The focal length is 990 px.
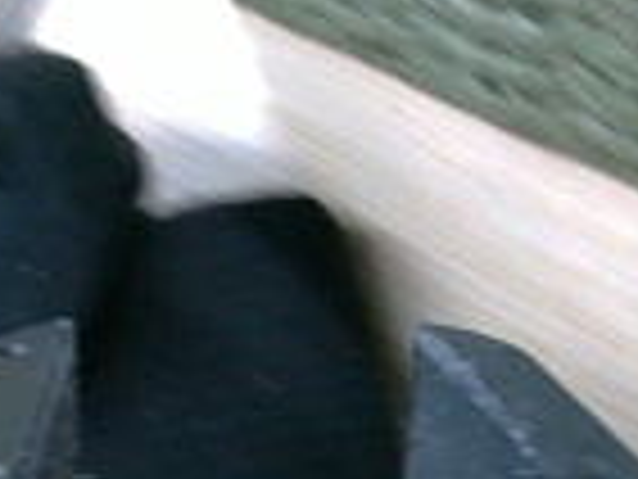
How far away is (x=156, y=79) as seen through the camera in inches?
7.84

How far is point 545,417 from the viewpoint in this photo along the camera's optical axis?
0.277ft

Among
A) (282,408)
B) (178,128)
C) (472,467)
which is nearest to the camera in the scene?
(472,467)

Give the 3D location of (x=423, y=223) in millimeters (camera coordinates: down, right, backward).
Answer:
(-2, 17, -178)

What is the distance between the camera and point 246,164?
0.617 ft

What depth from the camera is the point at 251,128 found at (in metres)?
0.191

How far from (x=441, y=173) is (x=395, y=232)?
1.3 cm

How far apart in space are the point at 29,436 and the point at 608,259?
4.66 inches

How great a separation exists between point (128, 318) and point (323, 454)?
0.129 ft

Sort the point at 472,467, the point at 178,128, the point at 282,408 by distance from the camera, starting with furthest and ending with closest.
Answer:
1. the point at 178,128
2. the point at 282,408
3. the point at 472,467

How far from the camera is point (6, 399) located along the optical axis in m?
0.081

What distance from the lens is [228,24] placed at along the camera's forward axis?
20.1cm

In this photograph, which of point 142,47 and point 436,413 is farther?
point 142,47

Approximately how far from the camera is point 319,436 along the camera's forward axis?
153 millimetres

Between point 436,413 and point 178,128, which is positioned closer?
point 436,413

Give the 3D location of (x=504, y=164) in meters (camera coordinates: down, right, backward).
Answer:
(-0.012, 0.031, -0.179)

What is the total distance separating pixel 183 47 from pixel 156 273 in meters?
0.056

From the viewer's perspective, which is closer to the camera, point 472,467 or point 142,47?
point 472,467

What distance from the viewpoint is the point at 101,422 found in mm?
153

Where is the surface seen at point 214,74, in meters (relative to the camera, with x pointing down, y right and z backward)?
(-0.032, -0.021, -0.197)

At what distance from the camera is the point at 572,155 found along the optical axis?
174mm

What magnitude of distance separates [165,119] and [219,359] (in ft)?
0.191

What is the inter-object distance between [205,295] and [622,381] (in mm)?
67
